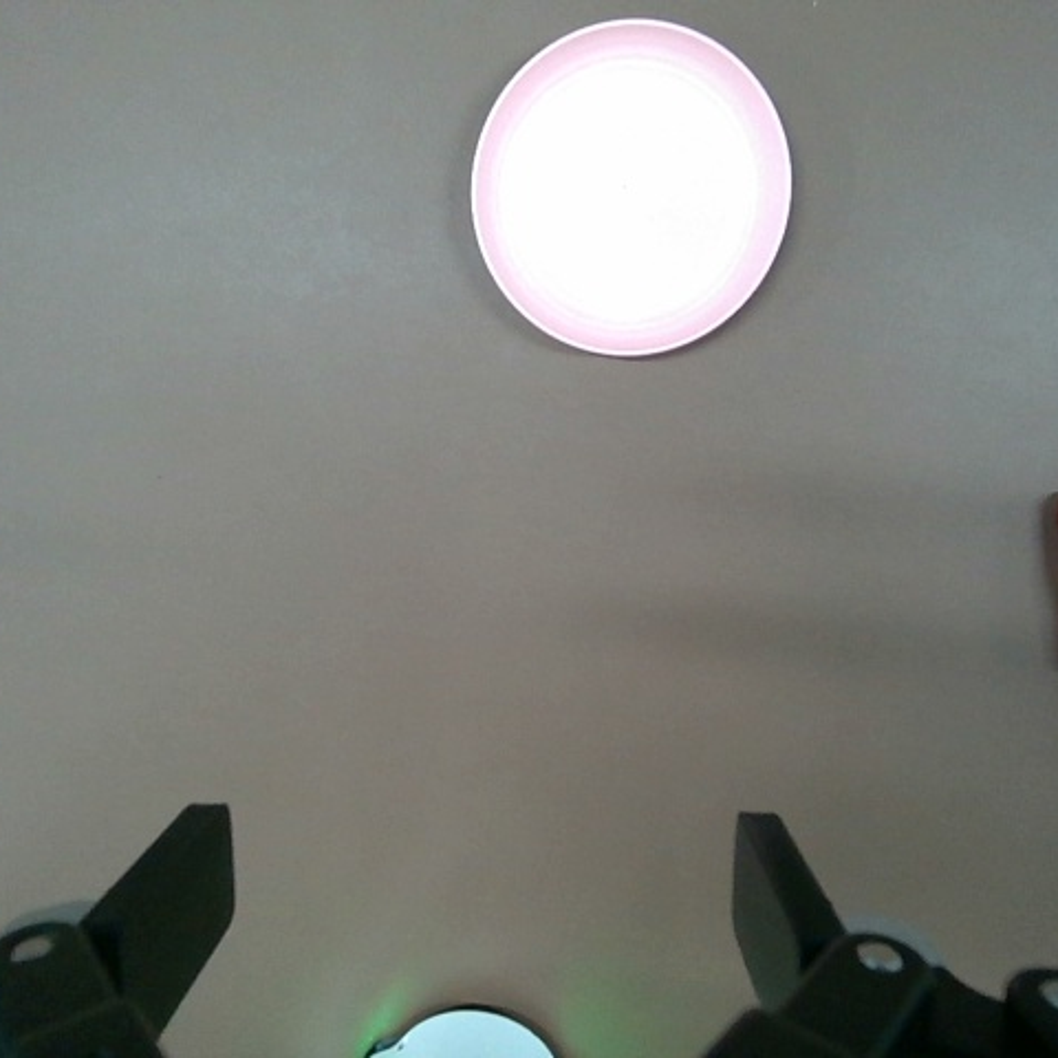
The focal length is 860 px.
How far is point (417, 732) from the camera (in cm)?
64.4
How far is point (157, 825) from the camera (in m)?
0.673
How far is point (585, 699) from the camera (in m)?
0.631
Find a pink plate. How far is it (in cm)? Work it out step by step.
Pixel: (631, 170)
Edge pixels: (472, 188), (790, 188)
Apparent span = 790 - 472 = 318 px
Actual span ≈ 19.8 cm
Distance = focal length * actual span / apparent span = 860 * 19.8 / 318 = 53.5 cm
